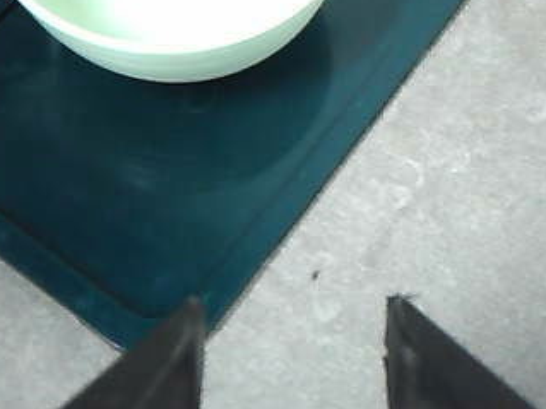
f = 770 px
**Along the viewing direction, how far away is the point at <242, 230>, in centimeters? Return JSON.**
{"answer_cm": 29.1}

**Determine whether the point at <64, 373> is located at a distance greater than 50 centimetres from the camera. Return JSON.**
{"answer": false}

**Distance of the point at <242, 230> relative to the point at <64, 373>, in centimeters? Return JSON.**
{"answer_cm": 7.9}

**How far apart, point to point, are the point at <137, 132> and the point at <134, 59>, in centimeters? Return JSON.**
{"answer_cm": 5.3}

**What is the depth value of the point at <254, 375>, in centimeters? Return JSON.**
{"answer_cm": 27.5}

**Tell me how far into the scene the point at <134, 59> sits, measured from the camera. In centimeters, please. Return JSON.**
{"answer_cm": 25.8}

**how far away is the point at <504, 199> from the camera in this shot
In centimeters, please. Return JSON.**
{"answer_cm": 30.1}

